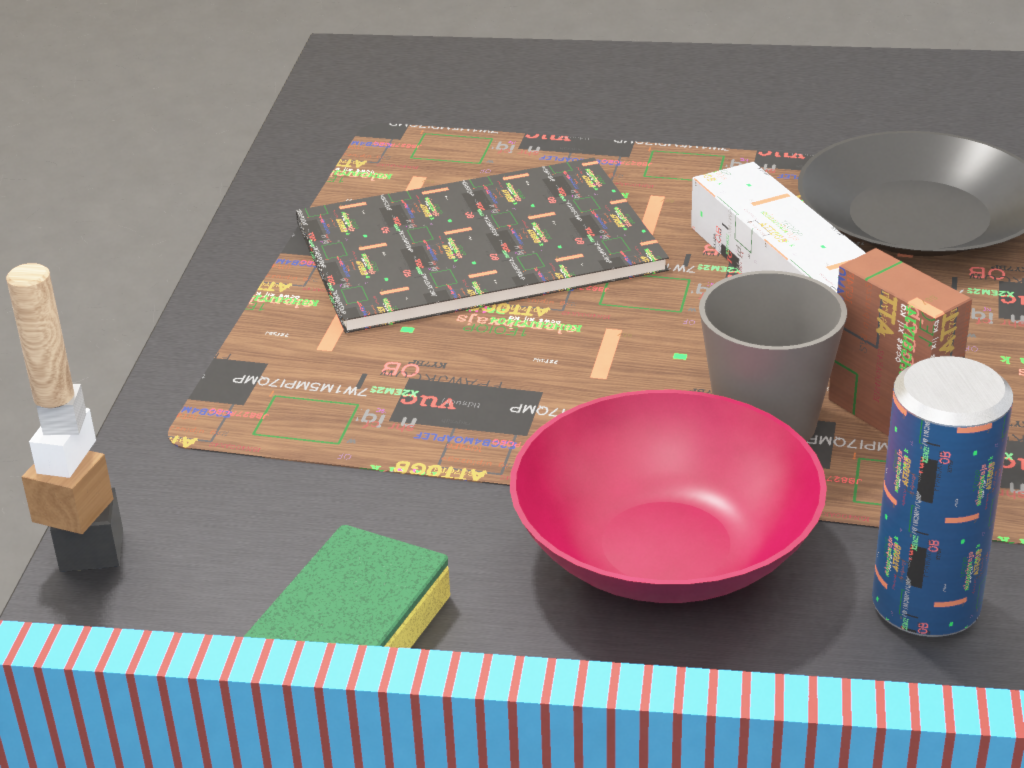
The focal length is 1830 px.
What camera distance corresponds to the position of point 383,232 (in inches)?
47.31

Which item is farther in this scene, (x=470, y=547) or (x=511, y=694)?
(x=470, y=547)

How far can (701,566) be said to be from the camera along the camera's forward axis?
3.039ft

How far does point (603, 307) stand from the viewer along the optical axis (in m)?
1.14

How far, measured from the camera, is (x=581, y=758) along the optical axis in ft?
1.87

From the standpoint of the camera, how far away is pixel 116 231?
2.60 m

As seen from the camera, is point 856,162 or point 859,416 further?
point 856,162

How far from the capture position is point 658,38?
307.1cm

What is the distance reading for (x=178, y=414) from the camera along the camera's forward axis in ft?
3.47

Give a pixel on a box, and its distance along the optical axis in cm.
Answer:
(891, 331), 98.2 cm

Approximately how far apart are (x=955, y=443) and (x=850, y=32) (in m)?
2.36

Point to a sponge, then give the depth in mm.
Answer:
(360, 593), 884 mm

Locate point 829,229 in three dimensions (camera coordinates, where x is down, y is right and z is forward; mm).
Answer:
(-96, 197, 1130)

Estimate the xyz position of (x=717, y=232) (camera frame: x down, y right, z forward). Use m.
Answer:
(-0.098, 0.133, 1.179)

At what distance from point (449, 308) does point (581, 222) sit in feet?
0.41

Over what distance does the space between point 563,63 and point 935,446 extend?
69.1 centimetres

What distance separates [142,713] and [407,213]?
0.68m

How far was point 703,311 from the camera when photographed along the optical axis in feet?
3.24
